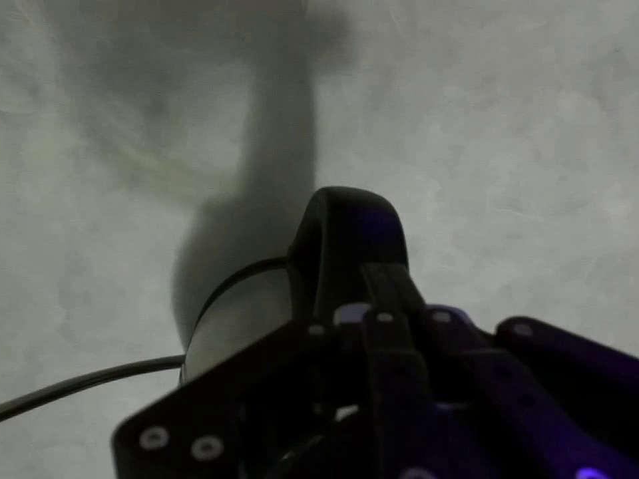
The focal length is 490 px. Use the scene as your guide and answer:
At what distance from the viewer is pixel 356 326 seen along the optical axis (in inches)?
5.21

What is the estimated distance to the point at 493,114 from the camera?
16.32 inches

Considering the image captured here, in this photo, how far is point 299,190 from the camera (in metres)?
0.399

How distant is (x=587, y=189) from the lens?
0.435 meters

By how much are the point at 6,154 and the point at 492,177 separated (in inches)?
15.33

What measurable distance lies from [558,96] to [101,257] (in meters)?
0.400

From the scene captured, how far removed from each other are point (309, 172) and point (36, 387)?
0.930 feet

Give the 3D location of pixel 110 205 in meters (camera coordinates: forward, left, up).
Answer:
(0.380, 0.165, 0.027)

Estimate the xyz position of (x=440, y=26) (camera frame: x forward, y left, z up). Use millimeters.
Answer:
(399, -98, 172)

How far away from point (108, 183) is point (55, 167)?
1.59 inches

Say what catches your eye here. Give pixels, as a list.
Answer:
- handle [361, 229]

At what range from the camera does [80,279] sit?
0.383 metres

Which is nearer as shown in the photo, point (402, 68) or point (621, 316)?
point (402, 68)

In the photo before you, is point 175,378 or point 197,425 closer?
point 197,425

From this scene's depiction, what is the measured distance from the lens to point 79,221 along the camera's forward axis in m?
0.378

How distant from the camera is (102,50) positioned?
1.198ft

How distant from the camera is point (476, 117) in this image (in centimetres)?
41.3

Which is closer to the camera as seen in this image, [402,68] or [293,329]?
[293,329]
